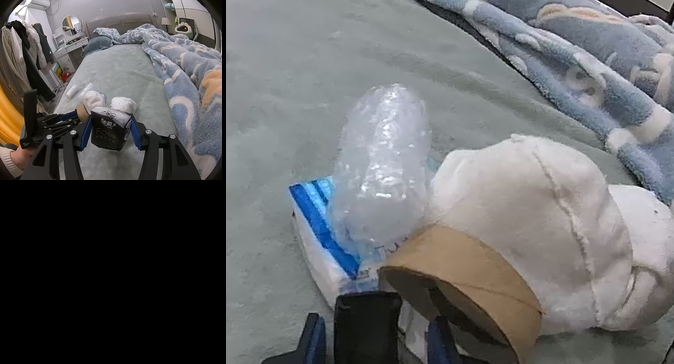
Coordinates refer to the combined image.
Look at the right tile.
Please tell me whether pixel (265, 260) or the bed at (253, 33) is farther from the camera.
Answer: The bed at (253, 33).
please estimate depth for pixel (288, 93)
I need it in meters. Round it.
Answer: 0.23 meters.
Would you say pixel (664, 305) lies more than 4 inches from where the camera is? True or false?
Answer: True.
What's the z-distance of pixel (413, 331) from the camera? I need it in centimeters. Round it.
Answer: 12 centimeters.
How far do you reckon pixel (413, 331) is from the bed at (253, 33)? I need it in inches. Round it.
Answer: 12 inches.
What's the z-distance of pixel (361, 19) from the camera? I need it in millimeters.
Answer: 399 millimeters.
